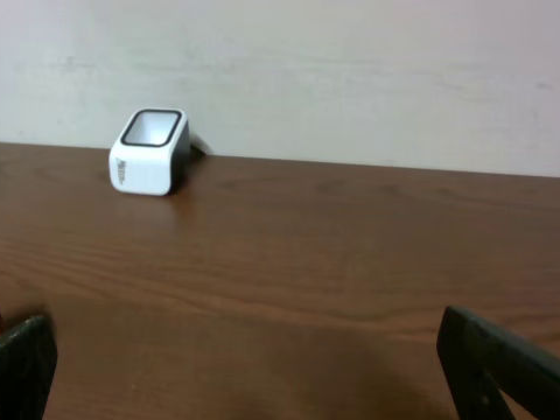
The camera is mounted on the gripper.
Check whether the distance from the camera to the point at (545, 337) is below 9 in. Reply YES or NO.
NO
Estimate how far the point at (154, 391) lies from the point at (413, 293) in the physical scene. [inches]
9.5
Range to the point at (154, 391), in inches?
10.2
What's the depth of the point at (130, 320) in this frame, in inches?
12.4
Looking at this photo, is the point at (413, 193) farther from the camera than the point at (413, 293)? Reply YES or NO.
YES
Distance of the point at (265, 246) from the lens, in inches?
16.3
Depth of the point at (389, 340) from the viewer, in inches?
12.4
